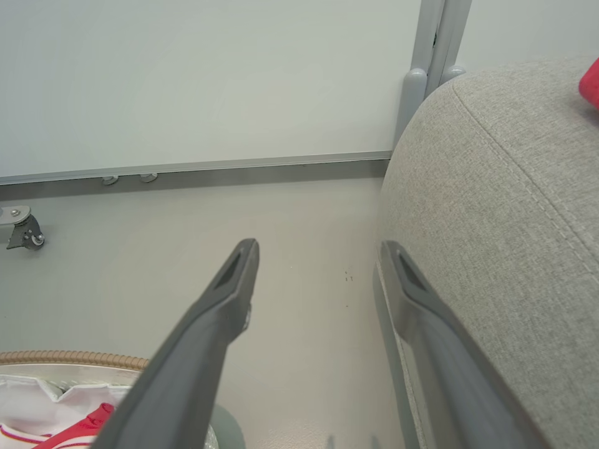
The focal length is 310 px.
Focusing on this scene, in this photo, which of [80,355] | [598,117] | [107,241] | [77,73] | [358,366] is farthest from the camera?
[107,241]

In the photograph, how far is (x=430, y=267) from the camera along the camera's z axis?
0.719 ft

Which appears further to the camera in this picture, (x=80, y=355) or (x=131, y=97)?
(x=131, y=97)

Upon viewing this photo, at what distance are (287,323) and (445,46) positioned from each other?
508 mm

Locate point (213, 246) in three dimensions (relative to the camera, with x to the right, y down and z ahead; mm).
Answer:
(-158, 41, 569)

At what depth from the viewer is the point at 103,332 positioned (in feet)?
1.540

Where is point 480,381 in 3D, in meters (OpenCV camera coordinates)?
(0.036, 0.032, 0.060)

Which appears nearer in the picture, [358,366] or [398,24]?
[358,366]

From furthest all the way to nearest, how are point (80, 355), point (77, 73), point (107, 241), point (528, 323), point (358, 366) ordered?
point (107, 241) → point (77, 73) → point (358, 366) → point (80, 355) → point (528, 323)

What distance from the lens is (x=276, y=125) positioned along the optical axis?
0.573 metres

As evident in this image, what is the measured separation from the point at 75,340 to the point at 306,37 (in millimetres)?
584

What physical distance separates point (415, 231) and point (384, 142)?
15.73 inches

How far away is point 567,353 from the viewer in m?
0.123

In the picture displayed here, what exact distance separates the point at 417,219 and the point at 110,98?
55.4 centimetres

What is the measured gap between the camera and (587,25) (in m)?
0.451

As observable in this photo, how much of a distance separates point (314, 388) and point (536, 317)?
0.320 metres

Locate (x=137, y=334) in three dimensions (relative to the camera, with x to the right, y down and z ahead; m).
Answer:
(-0.245, 0.167, 0.463)

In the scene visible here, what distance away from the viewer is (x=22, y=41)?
1.502 ft

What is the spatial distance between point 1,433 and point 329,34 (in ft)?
2.122

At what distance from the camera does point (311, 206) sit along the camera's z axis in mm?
624

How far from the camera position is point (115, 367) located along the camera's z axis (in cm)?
29.5

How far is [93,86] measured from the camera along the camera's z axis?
51.4cm

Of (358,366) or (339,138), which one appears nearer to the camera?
(358,366)
